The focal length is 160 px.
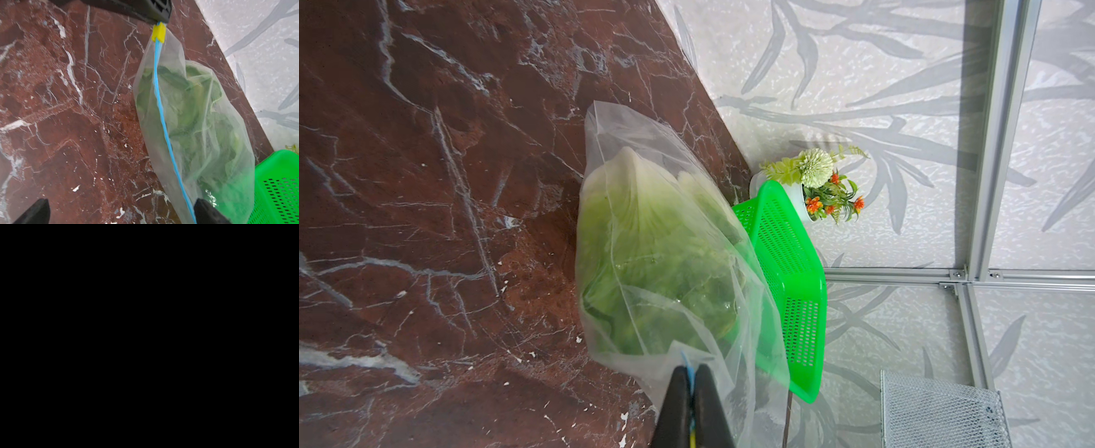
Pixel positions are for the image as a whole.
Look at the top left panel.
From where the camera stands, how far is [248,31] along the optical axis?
0.539 metres

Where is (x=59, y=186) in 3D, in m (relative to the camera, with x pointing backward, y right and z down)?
(-0.241, -0.145, 0.112)

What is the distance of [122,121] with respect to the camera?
1.086 ft

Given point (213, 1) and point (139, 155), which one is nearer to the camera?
point (139, 155)

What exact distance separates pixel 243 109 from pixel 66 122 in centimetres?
48.5

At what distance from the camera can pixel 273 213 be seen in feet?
1.431

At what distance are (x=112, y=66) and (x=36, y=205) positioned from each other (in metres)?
0.318

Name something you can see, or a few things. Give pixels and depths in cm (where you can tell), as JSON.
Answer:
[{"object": "chinese cabbages", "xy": [190, 112]}, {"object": "blue zip strip", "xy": [166, 137]}, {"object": "yellow slider", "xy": [158, 32], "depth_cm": 14.1}]

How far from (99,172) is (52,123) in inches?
4.52

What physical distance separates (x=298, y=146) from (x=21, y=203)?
65.3 centimetres

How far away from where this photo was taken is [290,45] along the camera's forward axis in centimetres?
48.3

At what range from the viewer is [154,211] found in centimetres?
30.8

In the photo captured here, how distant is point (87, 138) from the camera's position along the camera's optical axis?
0.286 meters

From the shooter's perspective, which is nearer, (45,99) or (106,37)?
(45,99)

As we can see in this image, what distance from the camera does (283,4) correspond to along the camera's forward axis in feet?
1.551

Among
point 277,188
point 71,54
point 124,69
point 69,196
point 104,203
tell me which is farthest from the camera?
point 277,188

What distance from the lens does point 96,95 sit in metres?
0.320

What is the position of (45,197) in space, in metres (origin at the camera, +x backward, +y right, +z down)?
(-0.229, -0.159, 0.123)
